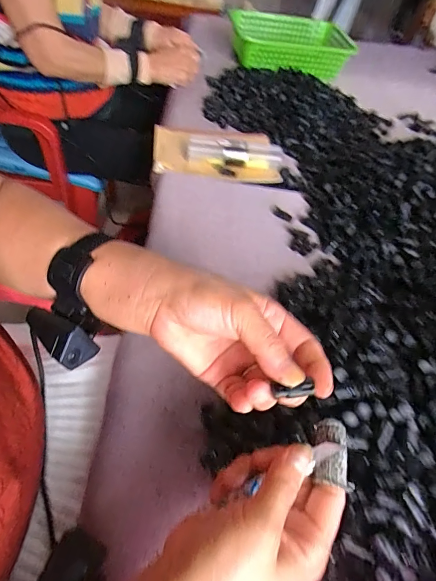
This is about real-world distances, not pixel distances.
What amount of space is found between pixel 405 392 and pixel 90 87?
77.6 cm

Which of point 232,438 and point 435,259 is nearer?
point 232,438

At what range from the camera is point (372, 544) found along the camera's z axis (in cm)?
29.1

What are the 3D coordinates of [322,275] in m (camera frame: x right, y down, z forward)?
(0.133, -0.020, 0.510)

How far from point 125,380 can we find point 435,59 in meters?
1.589

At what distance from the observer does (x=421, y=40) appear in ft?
4.521

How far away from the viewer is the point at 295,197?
2.031 feet

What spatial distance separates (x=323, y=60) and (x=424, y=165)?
52.5 cm

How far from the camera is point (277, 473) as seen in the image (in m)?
0.237

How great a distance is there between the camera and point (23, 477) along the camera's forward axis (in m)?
0.280

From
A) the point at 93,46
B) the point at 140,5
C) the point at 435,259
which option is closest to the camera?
the point at 435,259

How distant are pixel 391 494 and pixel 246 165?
0.519 metres

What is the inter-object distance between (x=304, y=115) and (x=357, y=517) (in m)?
0.706

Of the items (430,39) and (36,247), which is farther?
(430,39)

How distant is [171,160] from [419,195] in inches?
14.99

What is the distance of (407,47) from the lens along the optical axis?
1.380 metres

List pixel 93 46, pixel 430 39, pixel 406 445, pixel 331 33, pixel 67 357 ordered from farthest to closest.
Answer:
pixel 430 39, pixel 331 33, pixel 93 46, pixel 406 445, pixel 67 357

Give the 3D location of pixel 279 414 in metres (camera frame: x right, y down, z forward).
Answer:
(0.054, 0.114, 0.353)

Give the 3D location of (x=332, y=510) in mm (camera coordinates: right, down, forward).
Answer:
(72, 141, 248)

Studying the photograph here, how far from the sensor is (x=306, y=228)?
564 mm

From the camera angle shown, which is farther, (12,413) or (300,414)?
(300,414)

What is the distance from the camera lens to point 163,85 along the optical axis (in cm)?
84.3

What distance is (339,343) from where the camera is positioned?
1.257ft
